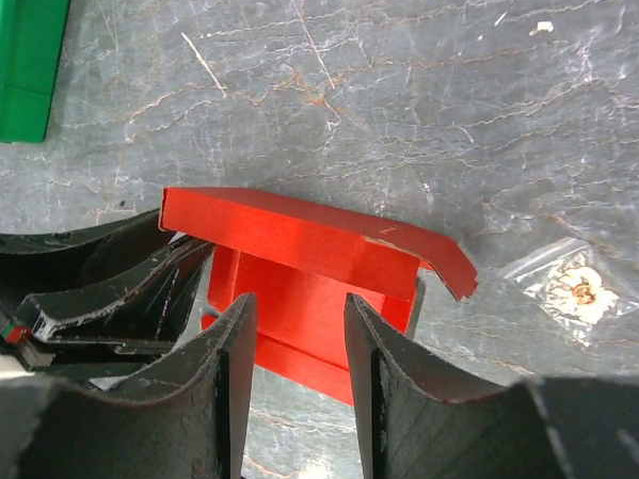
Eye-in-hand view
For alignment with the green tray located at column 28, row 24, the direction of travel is left.
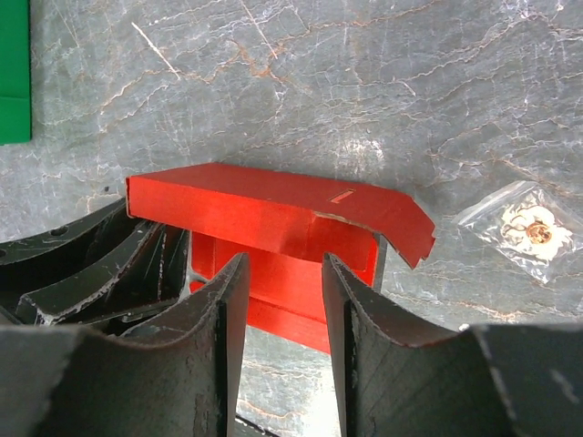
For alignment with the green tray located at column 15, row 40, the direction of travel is left.
